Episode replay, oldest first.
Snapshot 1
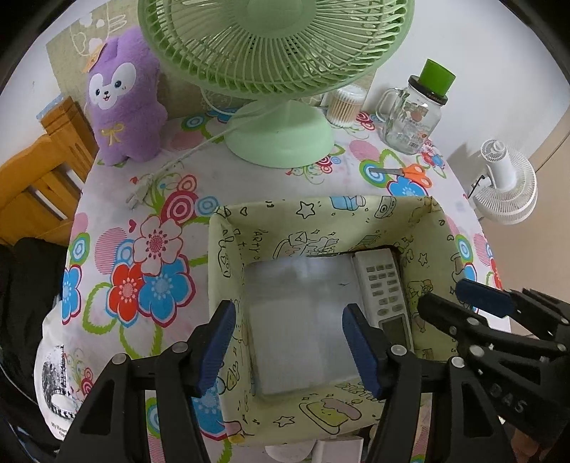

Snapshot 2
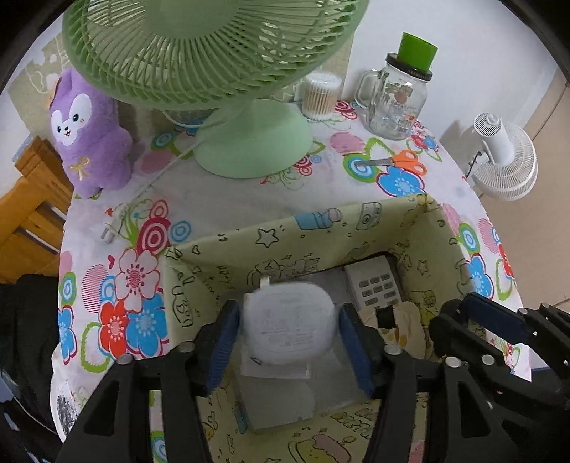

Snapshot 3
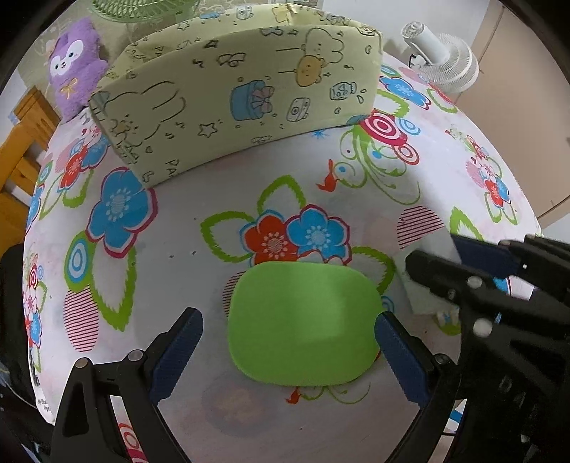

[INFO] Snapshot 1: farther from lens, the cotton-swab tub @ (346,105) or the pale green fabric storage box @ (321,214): The cotton-swab tub.
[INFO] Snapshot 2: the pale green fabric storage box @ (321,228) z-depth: 0.128 m.
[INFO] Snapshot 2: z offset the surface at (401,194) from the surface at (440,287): 0.118 m.
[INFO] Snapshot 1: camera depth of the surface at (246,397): 0.118 m.
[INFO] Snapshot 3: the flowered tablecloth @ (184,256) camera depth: 0.134 m.
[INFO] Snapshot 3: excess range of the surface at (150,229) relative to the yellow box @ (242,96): 0.031 m.
